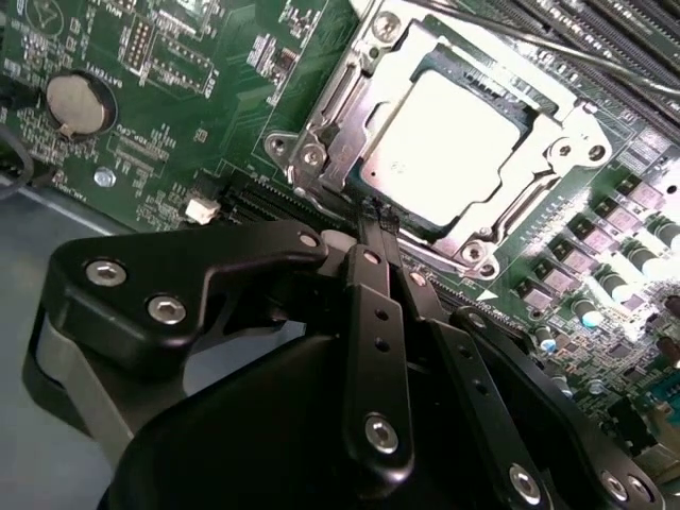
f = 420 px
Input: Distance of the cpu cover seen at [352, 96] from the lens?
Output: 0.133 m
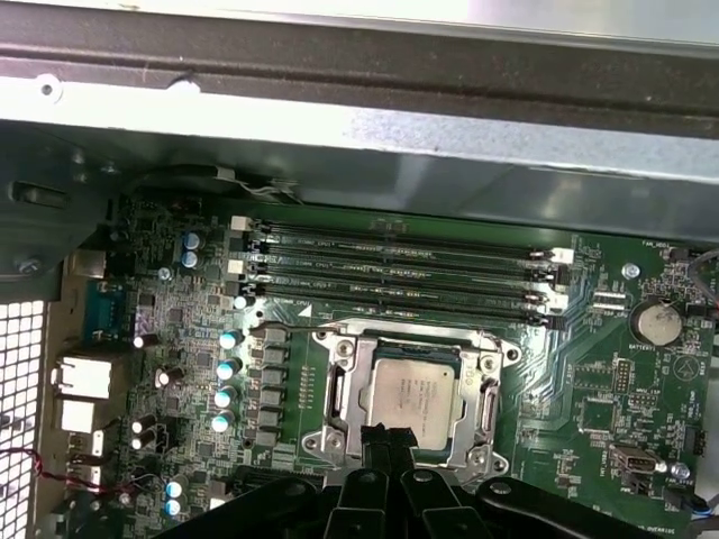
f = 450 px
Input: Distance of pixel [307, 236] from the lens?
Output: 0.220 m
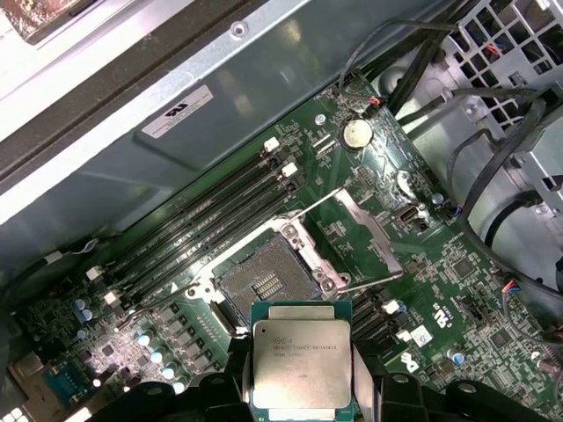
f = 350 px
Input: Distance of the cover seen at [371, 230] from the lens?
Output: 0.248 m
